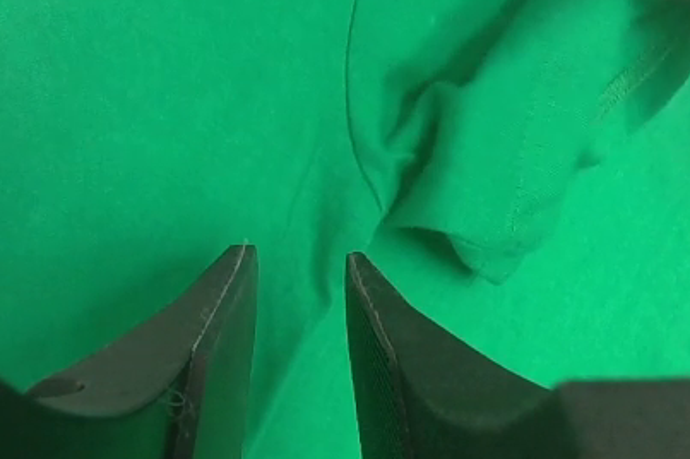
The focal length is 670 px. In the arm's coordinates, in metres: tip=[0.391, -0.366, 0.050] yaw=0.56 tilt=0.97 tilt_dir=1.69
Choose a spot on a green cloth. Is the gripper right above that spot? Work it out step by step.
Green cloth: at (305, 12)
Spot straight below the gripper: (238, 248)
Offset right in the picture ~ 0.019 m
Offset up in the picture ~ 0.062 m
Picture right, in the arm's axes = (cos(yaw), sin(yaw)) = (cos(0.56), sin(0.56)) = (0.847, 0.531)
Picture up, in the arm's axes = (-sin(yaw), cos(yaw)) = (-0.531, 0.847)
Move = offset right * picture right + offset up * picture up = 0.019 * (0.847, 0.531) + 0.062 * (-0.531, 0.847) = (-0.017, 0.063) m
Goal = tip + move = (0.391, -0.366) + (-0.017, 0.063) = (0.374, -0.303) m
Length of the move = sqrt((-0.017)**2 + 0.063**2) = 0.065 m
Lined up (within 0.02 m)? 0.065 >= 0.02, so no
